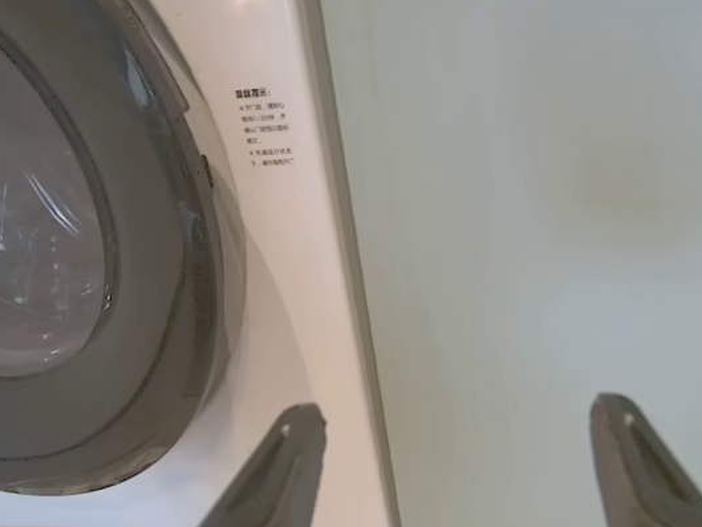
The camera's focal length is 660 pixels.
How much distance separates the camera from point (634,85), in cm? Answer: 36
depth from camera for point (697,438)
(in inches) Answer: 17
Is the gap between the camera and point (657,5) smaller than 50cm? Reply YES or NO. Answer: YES
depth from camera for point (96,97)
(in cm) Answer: 43
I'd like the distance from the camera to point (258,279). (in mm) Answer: 481
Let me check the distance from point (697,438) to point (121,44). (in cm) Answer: 46
